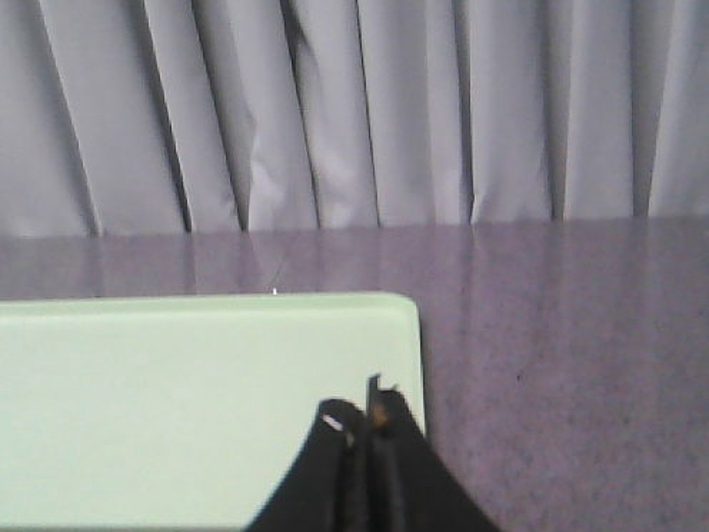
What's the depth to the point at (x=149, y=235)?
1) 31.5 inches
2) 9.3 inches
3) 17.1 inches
1) 31.5 inches
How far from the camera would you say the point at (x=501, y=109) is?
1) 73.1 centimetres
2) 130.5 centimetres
1) 73.1 centimetres
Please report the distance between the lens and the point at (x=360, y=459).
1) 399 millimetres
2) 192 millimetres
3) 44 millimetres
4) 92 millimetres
4) 92 millimetres
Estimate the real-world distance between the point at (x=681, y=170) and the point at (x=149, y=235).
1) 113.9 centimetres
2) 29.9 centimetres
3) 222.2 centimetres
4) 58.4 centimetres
4) 58.4 centimetres
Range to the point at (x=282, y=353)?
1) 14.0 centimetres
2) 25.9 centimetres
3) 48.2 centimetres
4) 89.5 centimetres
3) 48.2 centimetres
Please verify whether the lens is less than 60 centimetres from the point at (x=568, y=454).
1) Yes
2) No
1) Yes
